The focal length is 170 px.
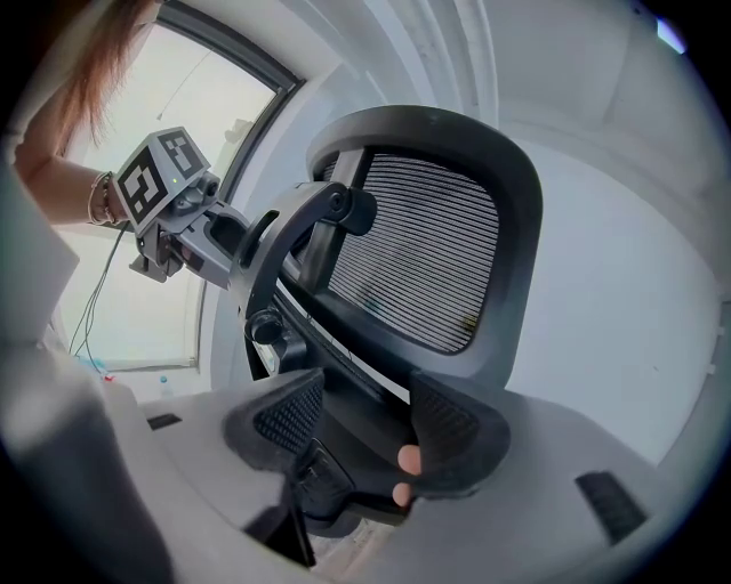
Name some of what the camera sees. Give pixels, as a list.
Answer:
- mesh backrest (423, 264)

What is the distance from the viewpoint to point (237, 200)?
0.517m

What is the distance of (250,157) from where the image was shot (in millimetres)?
523

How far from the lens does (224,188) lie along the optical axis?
532mm

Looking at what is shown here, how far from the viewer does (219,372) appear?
1.878 feet

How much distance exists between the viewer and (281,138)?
1.375 feet

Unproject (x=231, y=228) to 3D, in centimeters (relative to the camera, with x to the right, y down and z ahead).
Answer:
(-18.4, -8.2, 19.2)

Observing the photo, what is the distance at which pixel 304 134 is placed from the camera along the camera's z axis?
18.00 inches

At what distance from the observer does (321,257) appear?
11.5 cm

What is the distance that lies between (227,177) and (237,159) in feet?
0.281

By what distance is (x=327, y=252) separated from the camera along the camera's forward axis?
0.115 metres

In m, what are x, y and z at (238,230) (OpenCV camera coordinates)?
(-0.176, -0.080, 0.198)
